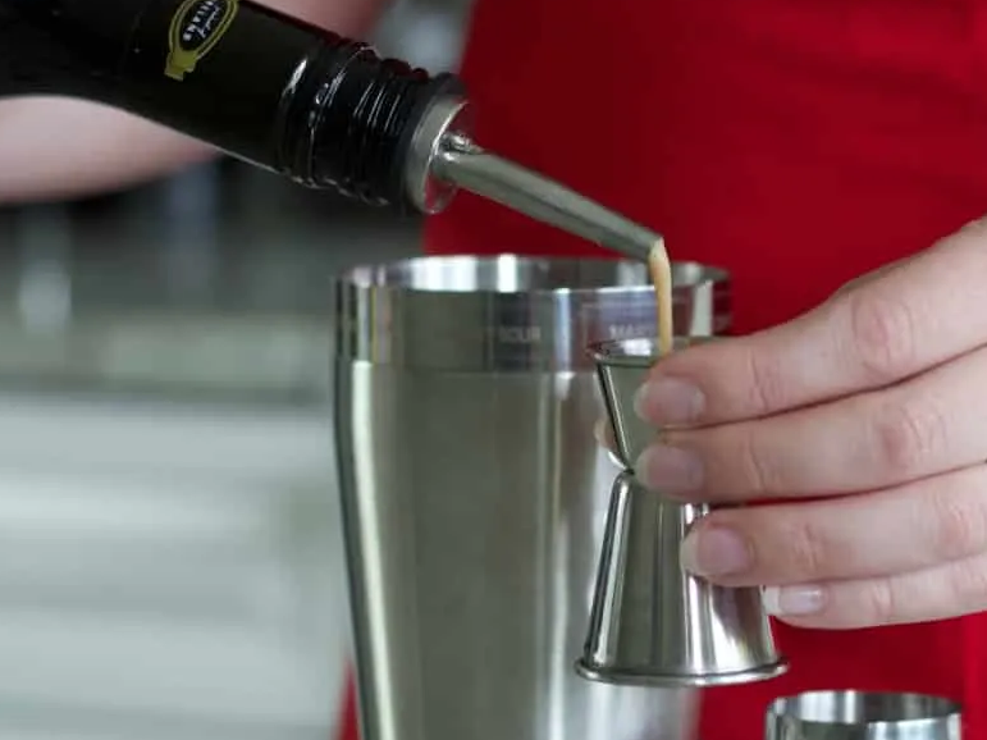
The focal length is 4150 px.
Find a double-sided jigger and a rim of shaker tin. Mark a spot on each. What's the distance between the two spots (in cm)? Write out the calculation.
Double-sided jigger: at (654, 576), depth ≈ 89.6 cm
Rim of shaker tin: at (510, 307), depth ≈ 93.2 cm
Gap in the image plane ≈ 6.8 cm
Depth gap = 93.2 − 89.6 = 3.6 cm
Distance = √(gap in the image plane² + depth gap²) = √(6.8² + 3.6²) = 7.7 cm
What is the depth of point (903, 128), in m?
1.097
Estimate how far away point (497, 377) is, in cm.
93.7
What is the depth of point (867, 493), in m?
0.897
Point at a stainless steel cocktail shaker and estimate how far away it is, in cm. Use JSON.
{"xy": [501, 640], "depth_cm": 95.5}
